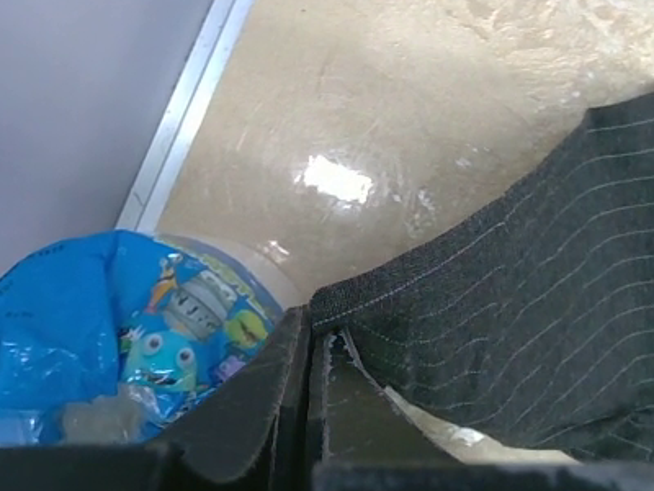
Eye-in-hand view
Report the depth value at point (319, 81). 29.4 cm
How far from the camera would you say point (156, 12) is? 27.1 cm
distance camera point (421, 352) 22.4 cm
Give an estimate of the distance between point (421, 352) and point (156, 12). 18.0 cm
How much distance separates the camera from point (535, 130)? 28.8 cm
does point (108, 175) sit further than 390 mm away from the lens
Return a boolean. false
